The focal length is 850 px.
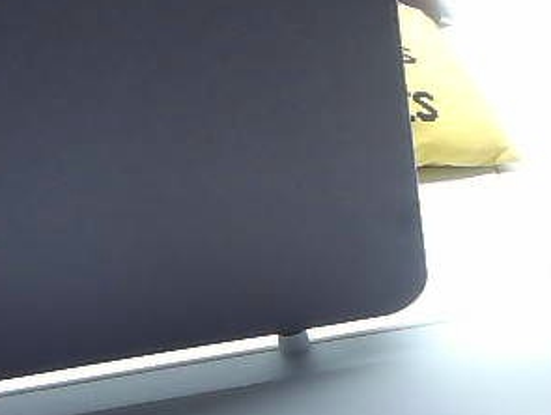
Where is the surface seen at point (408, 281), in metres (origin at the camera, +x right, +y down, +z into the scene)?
(0.093, 0.051, 0.606)

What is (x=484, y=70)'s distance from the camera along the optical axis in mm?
975

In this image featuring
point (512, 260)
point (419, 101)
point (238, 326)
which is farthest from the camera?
point (419, 101)

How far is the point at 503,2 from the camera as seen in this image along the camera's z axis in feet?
3.696

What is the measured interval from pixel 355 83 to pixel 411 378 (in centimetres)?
21.5

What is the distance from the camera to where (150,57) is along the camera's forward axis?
20.00 inches

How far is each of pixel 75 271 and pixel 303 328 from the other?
0.168 meters

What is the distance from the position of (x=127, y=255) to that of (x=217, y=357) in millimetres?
123

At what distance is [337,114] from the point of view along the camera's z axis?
1.756ft

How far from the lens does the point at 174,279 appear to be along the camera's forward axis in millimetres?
594

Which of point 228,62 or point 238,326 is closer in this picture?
point 228,62

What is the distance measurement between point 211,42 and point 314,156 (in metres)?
0.102

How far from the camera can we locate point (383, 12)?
504 mm

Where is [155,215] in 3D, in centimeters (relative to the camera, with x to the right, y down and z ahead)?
(-8.0, 0.6, 56.5)

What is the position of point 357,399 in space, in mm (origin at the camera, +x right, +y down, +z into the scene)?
(56, 131, 596)

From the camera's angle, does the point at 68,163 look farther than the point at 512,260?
No

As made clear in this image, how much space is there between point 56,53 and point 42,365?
246 mm

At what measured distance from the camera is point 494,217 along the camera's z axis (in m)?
0.742

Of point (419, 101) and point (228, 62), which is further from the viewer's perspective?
point (419, 101)

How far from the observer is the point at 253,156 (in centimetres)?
54.6

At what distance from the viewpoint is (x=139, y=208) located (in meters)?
0.562

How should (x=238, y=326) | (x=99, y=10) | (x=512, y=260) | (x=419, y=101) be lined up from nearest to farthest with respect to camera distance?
(x=99, y=10) < (x=238, y=326) < (x=512, y=260) < (x=419, y=101)

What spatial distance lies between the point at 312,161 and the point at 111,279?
0.165 m
